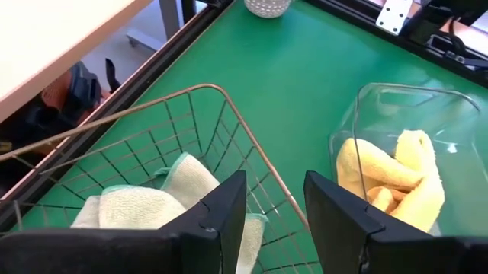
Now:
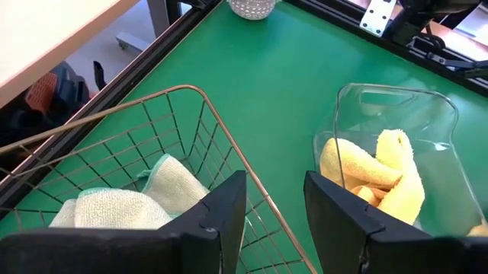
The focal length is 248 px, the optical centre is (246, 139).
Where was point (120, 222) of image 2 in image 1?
[143, 219]
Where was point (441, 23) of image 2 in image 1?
[459, 20]
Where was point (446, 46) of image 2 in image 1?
[466, 45]
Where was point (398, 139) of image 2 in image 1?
[419, 140]
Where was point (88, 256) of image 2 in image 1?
on the gripper
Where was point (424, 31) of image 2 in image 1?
[444, 30]
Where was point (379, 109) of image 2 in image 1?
[398, 109]
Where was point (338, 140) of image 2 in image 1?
[357, 140]
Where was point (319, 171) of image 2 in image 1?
[333, 171]
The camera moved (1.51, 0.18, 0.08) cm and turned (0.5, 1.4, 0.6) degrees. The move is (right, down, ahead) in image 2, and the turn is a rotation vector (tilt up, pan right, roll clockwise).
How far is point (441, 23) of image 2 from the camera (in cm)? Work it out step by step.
Same point in image 1: (459, 20)
Lens distortion: small
Corrected for the turn = (459, 20) rotated by (-0.5, -1.4, -0.6) degrees = (447, 23)
Disparity in x = 447 − 441 = 6 px, too small to triangulate
Depth by eye ≈ 57.0 cm
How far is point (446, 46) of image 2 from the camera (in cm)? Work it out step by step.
Same point in image 1: (466, 45)
Lens distortion: small
Corrected for the turn = (466, 45) rotated by (-0.5, -1.4, -0.6) degrees = (454, 47)
Disparity in x = 454 − 446 = 8 px, too small to triangulate
Depth by eye ≈ 52.4 cm
